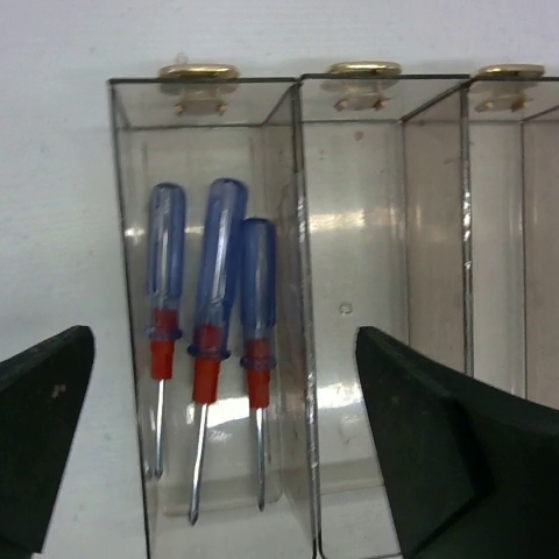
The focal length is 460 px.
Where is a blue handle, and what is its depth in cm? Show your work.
Pixel: (228, 192)
Endpoints: (208, 358), (229, 178)
Span in pixels = √((229 - 208)² + (358 - 178)²) = 181 px
Real span ≈ 9.2 cm
Distance from the camera = focal length × real span / span in pixels = 460 × 9.2 / 181 = 23.4 cm
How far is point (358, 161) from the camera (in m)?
0.256
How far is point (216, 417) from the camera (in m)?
0.254
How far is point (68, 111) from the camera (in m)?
0.234
